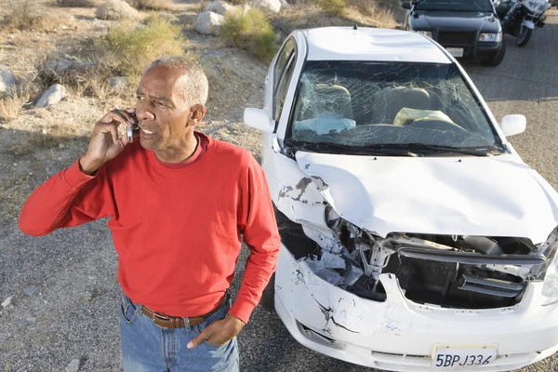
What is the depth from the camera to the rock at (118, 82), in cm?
708.2
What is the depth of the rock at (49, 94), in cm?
643.8
